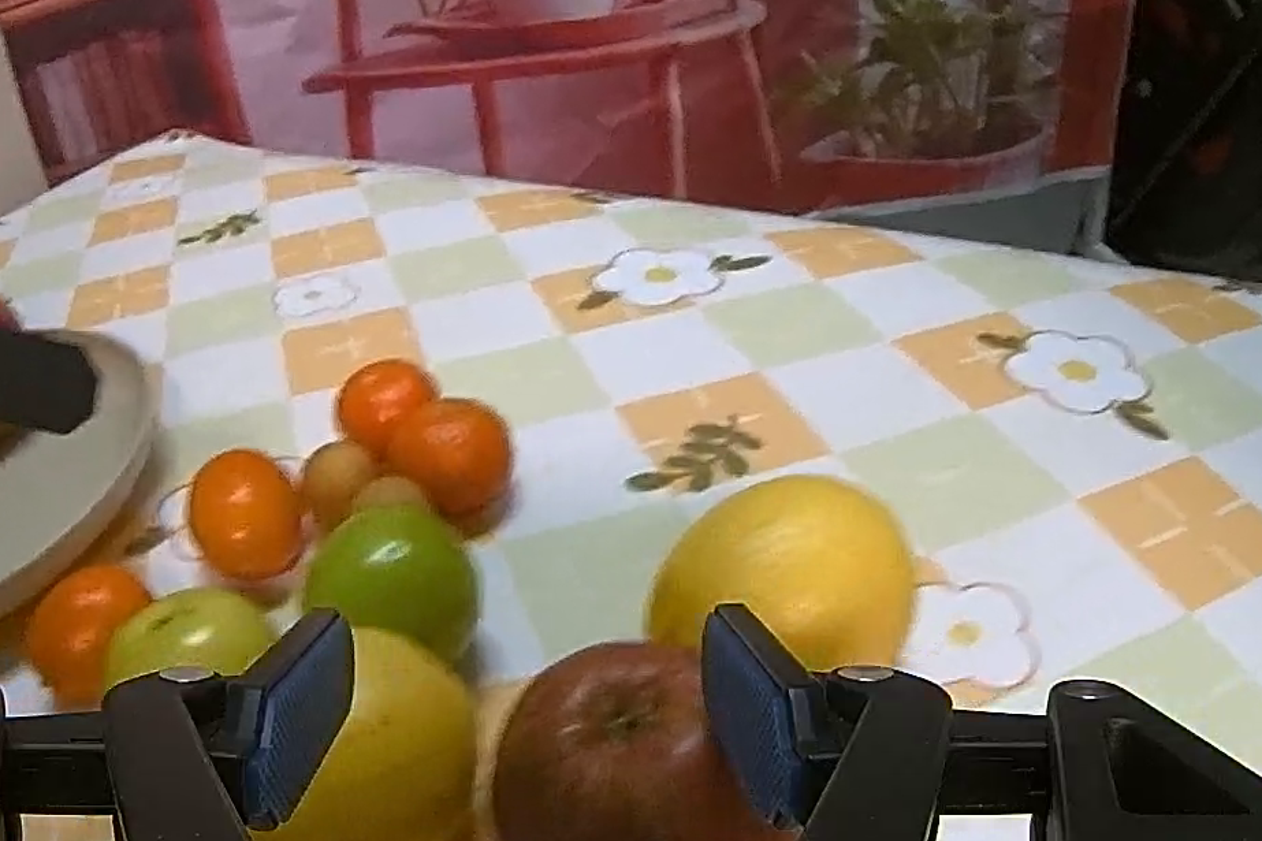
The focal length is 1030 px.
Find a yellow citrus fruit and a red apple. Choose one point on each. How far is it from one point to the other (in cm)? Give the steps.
Yellow citrus fruit: pixel (806, 551), depth ~ 21.4 cm
Red apple: pixel (615, 797), depth ~ 16.6 cm
Offset across the image ~ 5.7 cm
Depth offset = 21.4 - 16.6 = 4.8 cm
Straight-line distance = sqrt(offset across the image**2 + depth offset**2) = sqrt(5.7**2 + 4.8**2) = 7.5 cm
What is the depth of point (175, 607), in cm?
23.9
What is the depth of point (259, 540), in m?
0.290
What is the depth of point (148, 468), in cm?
36.4
